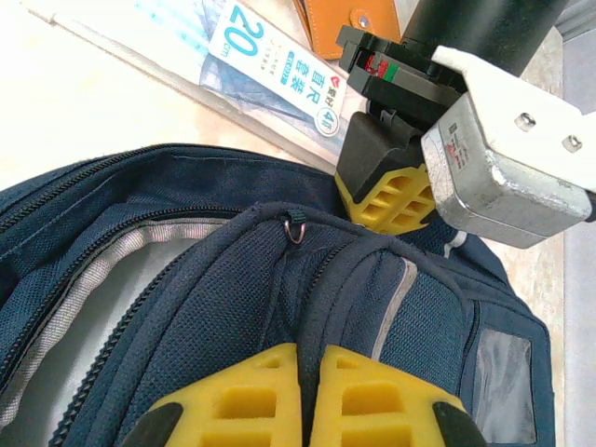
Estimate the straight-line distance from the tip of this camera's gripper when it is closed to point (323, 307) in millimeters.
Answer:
16

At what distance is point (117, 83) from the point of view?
0.677ft

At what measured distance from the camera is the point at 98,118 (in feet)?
0.65

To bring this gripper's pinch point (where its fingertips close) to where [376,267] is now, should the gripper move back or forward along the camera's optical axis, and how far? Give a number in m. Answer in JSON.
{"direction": "forward", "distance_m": 0.031}

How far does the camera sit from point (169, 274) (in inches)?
4.05

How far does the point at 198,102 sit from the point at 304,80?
84 mm

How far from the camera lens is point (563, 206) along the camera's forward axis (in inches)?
3.93

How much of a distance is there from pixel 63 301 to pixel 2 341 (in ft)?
0.07

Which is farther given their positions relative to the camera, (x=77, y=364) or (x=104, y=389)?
(x=77, y=364)

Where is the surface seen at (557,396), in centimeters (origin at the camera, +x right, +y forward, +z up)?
(31.7, 44.3, -20.6)

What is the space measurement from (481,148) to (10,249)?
16.4 centimetres

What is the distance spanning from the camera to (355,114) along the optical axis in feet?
0.65

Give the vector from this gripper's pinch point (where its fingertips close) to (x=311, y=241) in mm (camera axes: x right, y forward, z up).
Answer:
(4, 34, 30)

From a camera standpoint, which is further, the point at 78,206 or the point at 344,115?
the point at 344,115

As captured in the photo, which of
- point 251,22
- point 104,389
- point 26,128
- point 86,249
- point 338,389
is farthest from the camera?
point 251,22

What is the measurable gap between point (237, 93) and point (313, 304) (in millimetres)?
187

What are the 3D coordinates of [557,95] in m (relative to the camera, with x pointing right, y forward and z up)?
(0.415, 0.580, 0.211)

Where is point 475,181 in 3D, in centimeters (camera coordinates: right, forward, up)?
(5.1, 10.6, 1.3)

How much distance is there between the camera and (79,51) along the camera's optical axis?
0.20 m

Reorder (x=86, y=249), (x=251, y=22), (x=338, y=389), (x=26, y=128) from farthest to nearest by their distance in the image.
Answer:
(x=251, y=22) > (x=26, y=128) > (x=86, y=249) > (x=338, y=389)

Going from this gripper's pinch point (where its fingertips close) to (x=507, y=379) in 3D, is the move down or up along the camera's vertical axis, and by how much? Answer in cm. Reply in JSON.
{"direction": "down", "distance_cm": 8.1}

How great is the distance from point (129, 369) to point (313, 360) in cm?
4.5

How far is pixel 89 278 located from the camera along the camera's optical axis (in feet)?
0.48

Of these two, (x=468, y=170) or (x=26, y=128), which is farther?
(x=26, y=128)

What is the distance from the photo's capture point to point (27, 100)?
0.18 meters

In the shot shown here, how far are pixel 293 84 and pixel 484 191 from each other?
19.7cm

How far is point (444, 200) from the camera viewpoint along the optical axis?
0.12 metres
